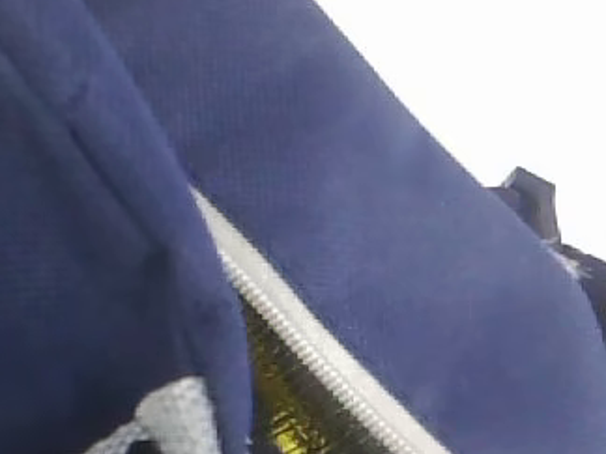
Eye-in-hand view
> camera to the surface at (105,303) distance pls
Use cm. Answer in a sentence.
From where the picture was taken, the surface at (105,303) is about 11.7 cm away.
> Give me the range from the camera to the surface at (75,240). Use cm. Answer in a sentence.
From the lens, the surface at (75,240) is about 11.5 cm away.
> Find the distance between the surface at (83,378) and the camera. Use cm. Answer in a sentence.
The surface at (83,378) is at a depth of 12.0 cm.
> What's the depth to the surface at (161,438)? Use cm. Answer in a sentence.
The camera sees the surface at (161,438) at a depth of 10.2 cm.
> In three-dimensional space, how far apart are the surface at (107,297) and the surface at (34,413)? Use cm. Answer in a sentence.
The distance separating the surface at (107,297) and the surface at (34,413) is roughly 2.0 cm.
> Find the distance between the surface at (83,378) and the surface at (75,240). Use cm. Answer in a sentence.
The segment joining the surface at (83,378) and the surface at (75,240) has a length of 1.9 cm.
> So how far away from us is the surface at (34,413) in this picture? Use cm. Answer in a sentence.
The surface at (34,413) appears at a camera distance of 12.0 cm.
